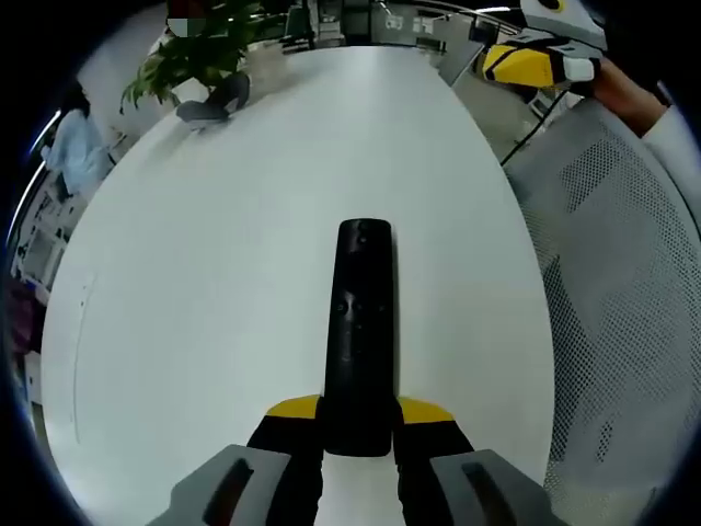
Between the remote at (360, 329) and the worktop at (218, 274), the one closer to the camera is the remote.
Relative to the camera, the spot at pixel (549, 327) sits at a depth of 0.142 metres.
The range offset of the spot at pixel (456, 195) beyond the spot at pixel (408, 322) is 0.049 metres.
